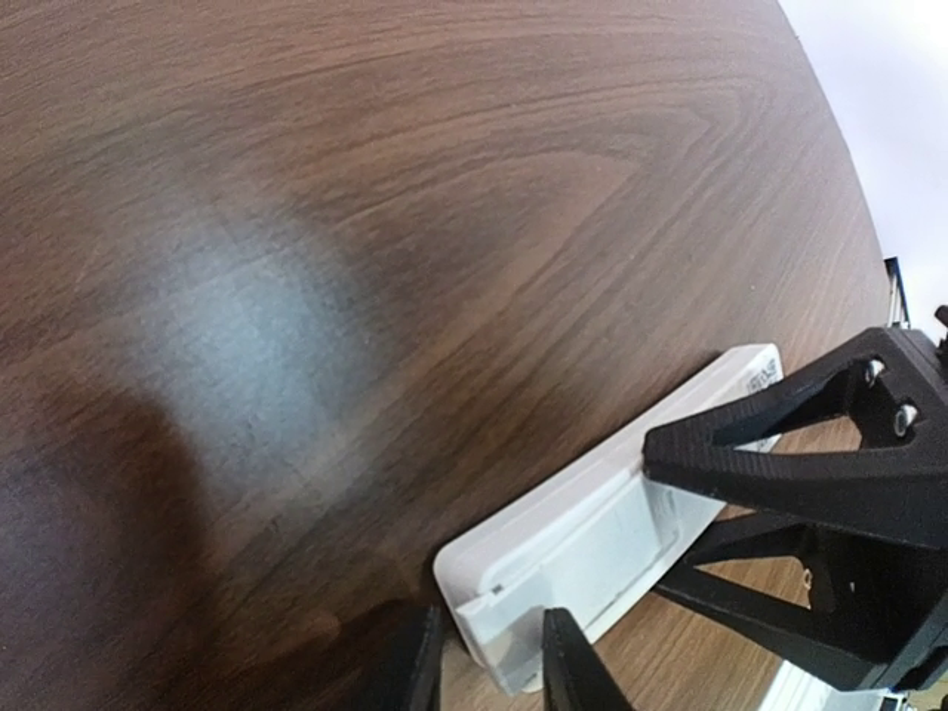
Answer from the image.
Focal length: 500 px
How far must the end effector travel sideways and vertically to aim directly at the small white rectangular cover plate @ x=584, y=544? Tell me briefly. Roughly 2.0 cm to the right and 1.1 cm up.
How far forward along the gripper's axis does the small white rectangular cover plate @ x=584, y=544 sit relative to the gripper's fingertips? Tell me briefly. The small white rectangular cover plate @ x=584, y=544: 1.4 cm.
